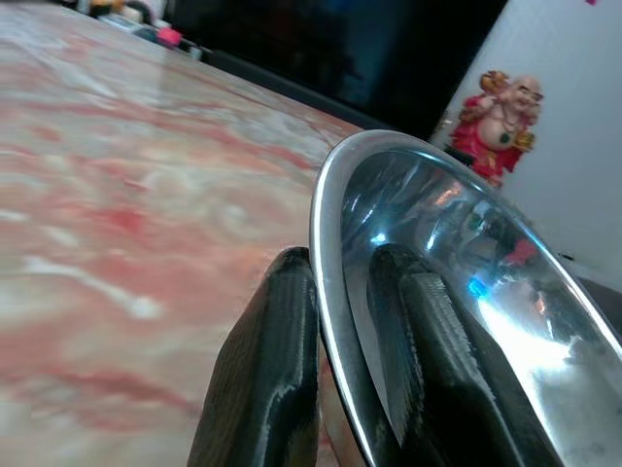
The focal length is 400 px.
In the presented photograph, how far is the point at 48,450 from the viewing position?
141mm

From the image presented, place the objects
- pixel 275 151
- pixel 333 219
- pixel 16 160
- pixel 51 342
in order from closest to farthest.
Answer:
pixel 333 219 → pixel 51 342 → pixel 16 160 → pixel 275 151

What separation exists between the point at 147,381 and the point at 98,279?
0.071 meters

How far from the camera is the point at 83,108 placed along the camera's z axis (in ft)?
1.282

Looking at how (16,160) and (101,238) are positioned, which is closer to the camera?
(101,238)

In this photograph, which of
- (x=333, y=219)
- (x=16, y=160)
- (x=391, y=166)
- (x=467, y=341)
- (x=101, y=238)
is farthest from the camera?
(x=16, y=160)

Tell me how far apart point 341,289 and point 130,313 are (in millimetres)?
162

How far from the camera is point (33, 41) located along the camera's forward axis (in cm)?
50.1

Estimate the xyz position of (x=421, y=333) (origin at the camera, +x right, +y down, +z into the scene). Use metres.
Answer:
(0.017, 0.016, 0.064)

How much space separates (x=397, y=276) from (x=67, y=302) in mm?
186

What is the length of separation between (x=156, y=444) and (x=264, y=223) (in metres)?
0.205

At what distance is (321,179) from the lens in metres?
0.106

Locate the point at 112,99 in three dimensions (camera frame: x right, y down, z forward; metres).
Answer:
(-0.226, -0.148, 0.439)

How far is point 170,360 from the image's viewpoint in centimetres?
19.1

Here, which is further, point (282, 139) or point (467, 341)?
point (282, 139)

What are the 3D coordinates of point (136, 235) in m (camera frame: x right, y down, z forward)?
(-0.117, 0.003, 0.259)

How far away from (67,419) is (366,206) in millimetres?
141

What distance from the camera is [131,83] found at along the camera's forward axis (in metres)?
0.509

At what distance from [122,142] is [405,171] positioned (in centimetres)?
30.3

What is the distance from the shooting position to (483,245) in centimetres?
18.7

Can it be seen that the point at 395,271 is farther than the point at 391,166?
No

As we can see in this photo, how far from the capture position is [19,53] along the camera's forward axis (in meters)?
0.446

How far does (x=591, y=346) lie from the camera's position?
0.176 m
